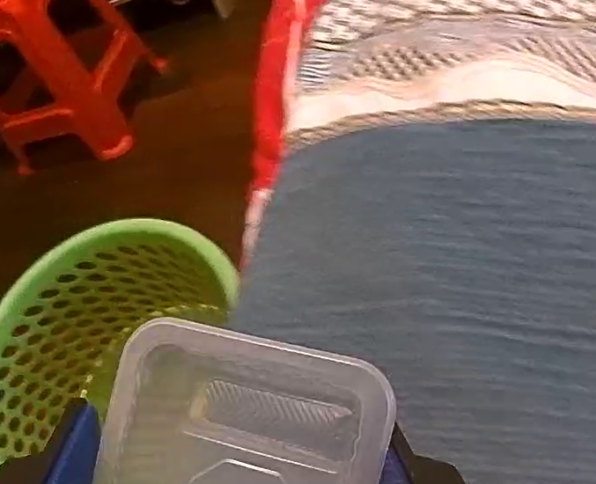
[INFO] distance from camera to the surface at (512, 461): 18 centimetres
[INFO] distance camera to the surface at (100, 73): 117 centimetres
[INFO] the surface at (328, 401) depth (from camera): 11 centimetres
[INFO] the surface at (73, 119) distance to camera: 114 centimetres
[INFO] lens-to-surface at (383, 325) distance: 23 centimetres
[INFO] measured depth of the surface at (131, 442): 11 centimetres
[INFO] viewer distance to the surface at (492, 277): 23 centimetres
[INFO] dist the surface at (328, 401) to the surface at (73, 119): 120 centimetres
